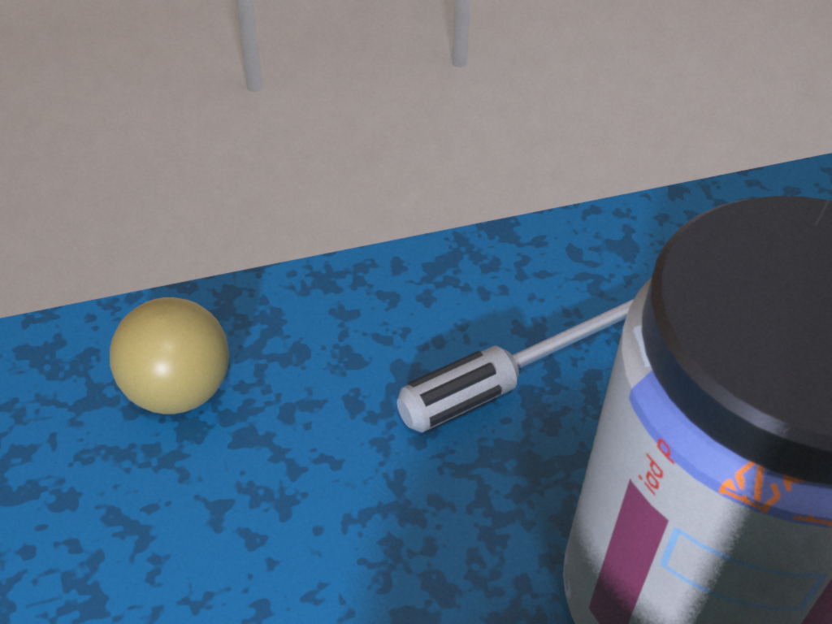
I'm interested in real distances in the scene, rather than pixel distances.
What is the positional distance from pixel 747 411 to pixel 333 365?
0.654 ft

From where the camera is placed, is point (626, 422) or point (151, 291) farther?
point (151, 291)

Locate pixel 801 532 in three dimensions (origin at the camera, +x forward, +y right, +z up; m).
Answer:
(0.212, 0.080, -0.046)

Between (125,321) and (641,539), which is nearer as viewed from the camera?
(641,539)

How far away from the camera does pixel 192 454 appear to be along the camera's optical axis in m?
0.349

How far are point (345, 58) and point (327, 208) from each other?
0.412 m

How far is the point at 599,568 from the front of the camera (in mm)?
274

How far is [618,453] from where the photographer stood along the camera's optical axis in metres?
0.243

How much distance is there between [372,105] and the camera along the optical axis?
1.819 metres

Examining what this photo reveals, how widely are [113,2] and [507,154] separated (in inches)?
34.45

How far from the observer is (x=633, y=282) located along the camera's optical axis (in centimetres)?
40.6

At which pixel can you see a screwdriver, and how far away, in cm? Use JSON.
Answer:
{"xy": [483, 376], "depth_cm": 35.2}

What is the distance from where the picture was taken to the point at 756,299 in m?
0.219

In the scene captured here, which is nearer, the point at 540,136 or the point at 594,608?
the point at 594,608

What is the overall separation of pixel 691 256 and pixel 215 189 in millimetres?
1499

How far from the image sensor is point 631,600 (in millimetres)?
264

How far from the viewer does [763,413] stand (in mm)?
199

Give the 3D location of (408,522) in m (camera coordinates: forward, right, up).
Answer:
(0.333, -0.002, -0.068)
